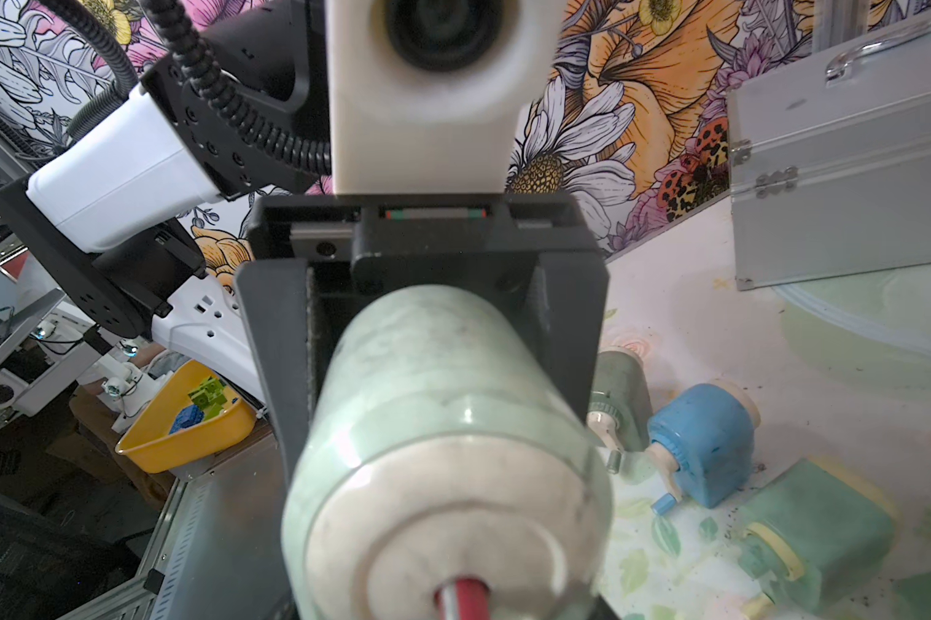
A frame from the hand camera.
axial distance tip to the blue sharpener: 20 cm.
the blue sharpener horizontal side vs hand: Right.
